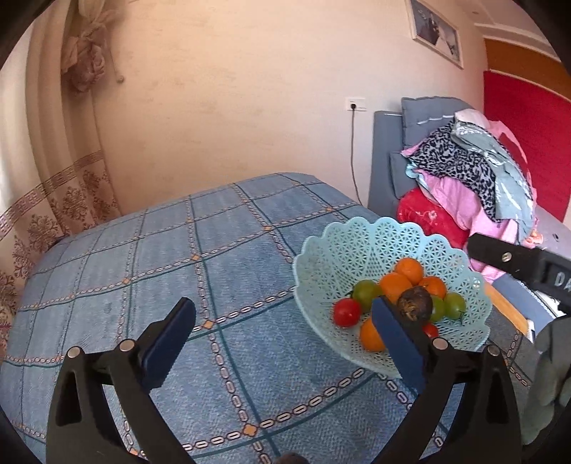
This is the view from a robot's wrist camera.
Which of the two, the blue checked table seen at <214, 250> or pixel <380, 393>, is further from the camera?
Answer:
blue checked table seen at <214, 250>
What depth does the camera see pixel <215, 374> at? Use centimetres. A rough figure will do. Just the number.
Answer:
17
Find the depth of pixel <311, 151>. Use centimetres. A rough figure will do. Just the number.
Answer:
128
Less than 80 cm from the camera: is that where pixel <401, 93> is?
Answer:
No.
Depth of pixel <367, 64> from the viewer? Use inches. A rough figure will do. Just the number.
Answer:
42
